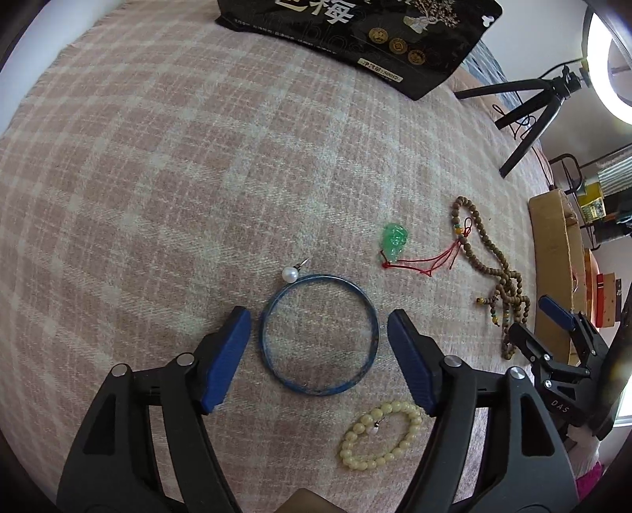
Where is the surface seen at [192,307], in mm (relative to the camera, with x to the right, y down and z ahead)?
(-62, 29, 107)

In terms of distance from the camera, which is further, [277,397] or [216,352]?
[277,397]

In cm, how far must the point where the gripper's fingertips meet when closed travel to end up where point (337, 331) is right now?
1.7

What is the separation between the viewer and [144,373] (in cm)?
6.2

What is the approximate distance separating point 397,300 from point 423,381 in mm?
80

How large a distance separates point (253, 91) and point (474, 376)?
19.9 centimetres

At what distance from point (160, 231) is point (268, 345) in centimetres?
8.2

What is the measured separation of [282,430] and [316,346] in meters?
0.06

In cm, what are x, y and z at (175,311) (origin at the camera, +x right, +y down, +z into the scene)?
(-7.0, 3.1, 10.4)

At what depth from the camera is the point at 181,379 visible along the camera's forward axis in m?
0.06

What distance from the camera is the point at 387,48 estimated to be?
0.16 m

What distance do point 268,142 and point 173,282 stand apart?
98 millimetres

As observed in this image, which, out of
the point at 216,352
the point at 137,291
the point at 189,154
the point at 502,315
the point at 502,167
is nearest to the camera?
the point at 216,352

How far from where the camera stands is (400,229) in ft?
0.52

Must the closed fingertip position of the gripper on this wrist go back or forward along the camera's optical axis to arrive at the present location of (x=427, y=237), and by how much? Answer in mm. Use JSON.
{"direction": "forward", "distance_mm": 36}

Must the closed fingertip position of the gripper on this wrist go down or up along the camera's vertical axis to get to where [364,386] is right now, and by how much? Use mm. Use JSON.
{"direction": "down", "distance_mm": 49}

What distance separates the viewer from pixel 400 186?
0.17 m

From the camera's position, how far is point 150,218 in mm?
106

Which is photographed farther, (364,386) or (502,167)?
(502,167)

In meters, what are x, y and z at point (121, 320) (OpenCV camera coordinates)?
(-0.101, 0.037, 0.092)

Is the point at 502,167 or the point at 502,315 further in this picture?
the point at 502,167

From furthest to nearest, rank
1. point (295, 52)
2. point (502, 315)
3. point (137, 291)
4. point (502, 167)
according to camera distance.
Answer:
point (502, 167), point (502, 315), point (295, 52), point (137, 291)

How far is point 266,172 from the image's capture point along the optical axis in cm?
13.3

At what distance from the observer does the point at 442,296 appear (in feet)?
0.53

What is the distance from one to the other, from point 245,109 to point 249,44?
0.09m

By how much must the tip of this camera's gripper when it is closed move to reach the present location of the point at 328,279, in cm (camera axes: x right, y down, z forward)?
(0.7, -1.8, 0.4)

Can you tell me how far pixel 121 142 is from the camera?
104mm
